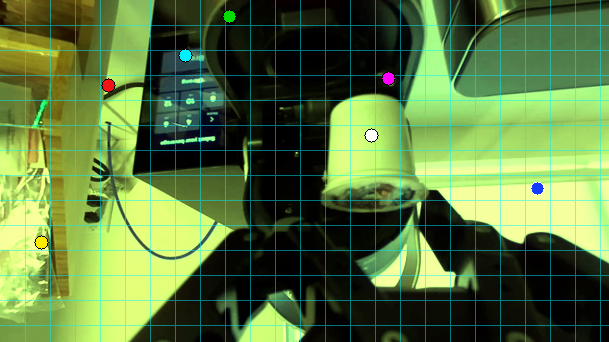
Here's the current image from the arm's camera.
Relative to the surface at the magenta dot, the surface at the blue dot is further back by eighty-four centimetres.
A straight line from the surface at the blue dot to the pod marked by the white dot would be one hundred twelve centimetres long.
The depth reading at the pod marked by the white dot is sixteen centimetres.
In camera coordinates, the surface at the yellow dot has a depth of twenty-five centimetres.
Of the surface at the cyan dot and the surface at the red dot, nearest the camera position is the surface at the cyan dot.
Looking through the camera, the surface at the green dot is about sixteen centimetres away.
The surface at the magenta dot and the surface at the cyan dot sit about seventeen centimetres from each other.
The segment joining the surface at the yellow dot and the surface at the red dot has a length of fifty-two centimetres.
